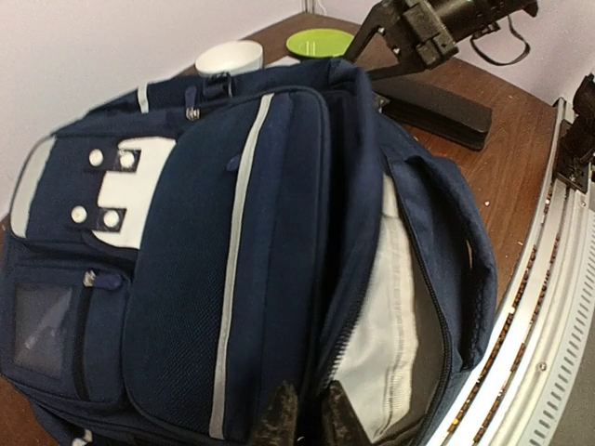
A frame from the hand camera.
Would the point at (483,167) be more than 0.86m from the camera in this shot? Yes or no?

no

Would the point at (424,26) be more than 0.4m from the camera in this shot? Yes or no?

no

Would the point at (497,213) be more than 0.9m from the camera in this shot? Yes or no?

no

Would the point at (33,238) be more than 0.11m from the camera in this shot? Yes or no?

yes

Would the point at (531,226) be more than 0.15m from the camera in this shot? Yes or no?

yes

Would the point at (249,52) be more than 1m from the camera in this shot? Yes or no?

no

